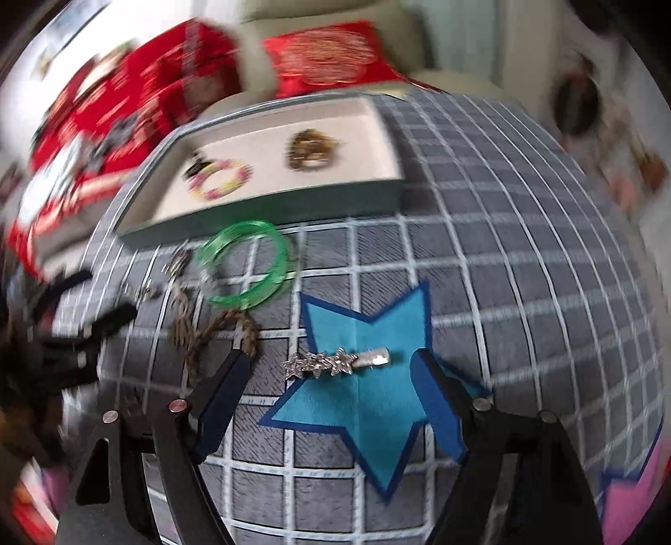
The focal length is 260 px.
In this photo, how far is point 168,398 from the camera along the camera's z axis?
0.146m

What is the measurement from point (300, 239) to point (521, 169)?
26.6 centimetres

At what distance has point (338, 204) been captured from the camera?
18.9 centimetres

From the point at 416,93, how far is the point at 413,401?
0.470 meters

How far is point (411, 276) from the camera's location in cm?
16.8

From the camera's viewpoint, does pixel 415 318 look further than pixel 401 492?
Yes

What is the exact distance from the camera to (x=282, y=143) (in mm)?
277

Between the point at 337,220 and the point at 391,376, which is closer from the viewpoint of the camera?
the point at 391,376

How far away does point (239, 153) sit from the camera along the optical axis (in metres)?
0.284

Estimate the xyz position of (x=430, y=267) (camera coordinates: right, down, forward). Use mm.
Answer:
(71, -13, 169)

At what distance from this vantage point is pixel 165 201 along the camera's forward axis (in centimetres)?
26.2

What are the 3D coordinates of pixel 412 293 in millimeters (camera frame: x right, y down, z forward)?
(54, 4, 162)

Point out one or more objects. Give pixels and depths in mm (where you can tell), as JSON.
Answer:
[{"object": "checked tablecloth", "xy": [524, 260], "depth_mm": 160}, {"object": "braided brown bracelet", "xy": [218, 327]}, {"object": "silver star hair clip", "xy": [335, 362], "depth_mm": 140}]

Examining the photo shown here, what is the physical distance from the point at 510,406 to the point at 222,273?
8.85 inches

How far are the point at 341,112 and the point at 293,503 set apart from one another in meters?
0.408

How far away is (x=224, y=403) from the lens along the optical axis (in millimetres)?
82

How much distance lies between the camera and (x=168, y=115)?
62.1 cm

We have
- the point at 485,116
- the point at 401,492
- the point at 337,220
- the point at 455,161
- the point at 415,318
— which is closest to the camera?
the point at 401,492
